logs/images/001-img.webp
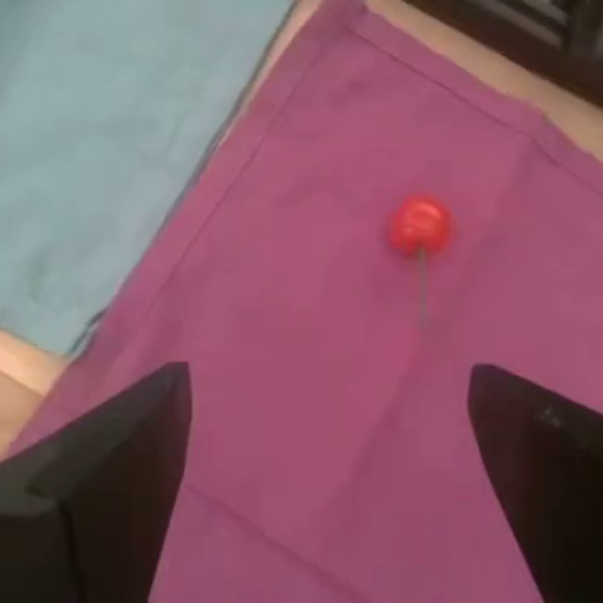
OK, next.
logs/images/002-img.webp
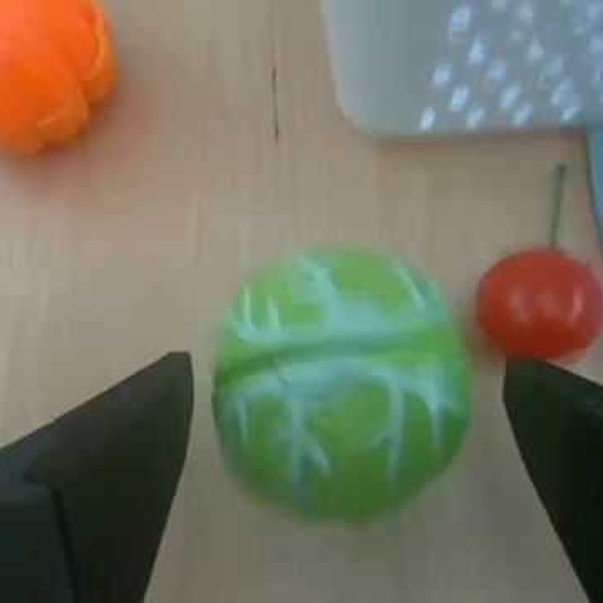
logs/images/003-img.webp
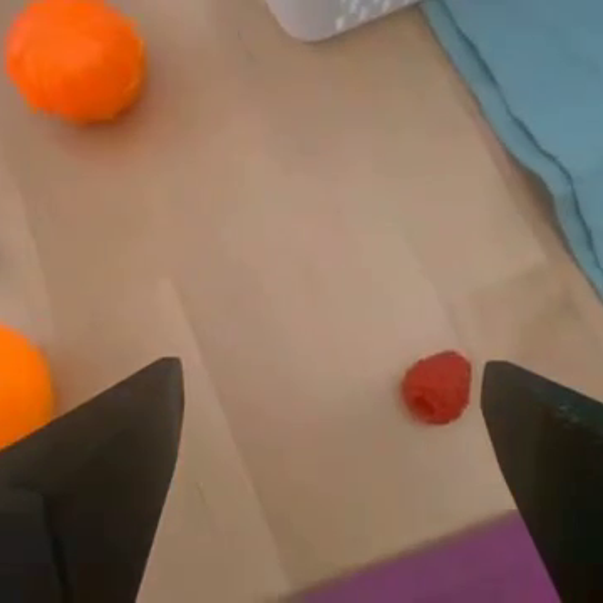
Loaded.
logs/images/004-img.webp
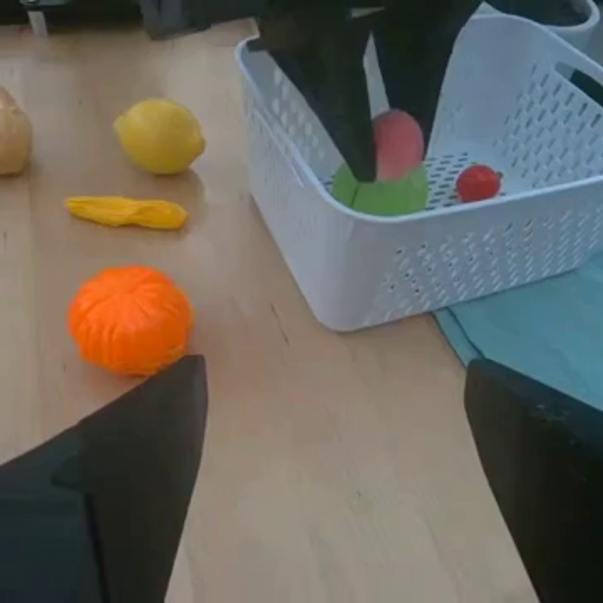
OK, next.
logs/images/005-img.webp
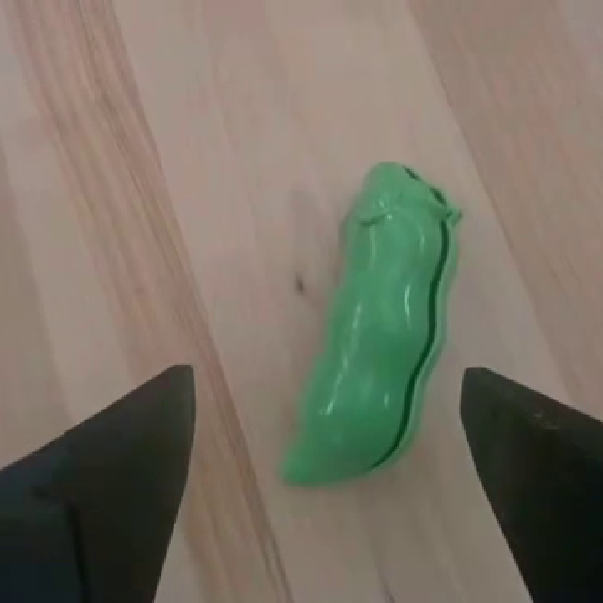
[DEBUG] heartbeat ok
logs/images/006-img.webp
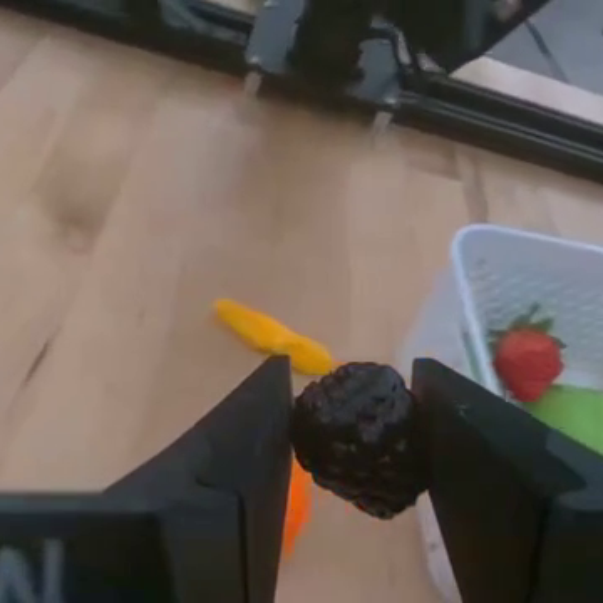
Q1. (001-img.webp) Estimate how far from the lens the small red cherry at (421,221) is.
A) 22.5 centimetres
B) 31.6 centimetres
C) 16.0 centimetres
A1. A) 22.5 centimetres

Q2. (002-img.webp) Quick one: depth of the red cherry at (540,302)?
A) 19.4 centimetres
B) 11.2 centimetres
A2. B) 11.2 centimetres

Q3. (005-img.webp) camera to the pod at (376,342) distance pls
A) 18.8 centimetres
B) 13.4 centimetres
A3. B) 13.4 centimetres

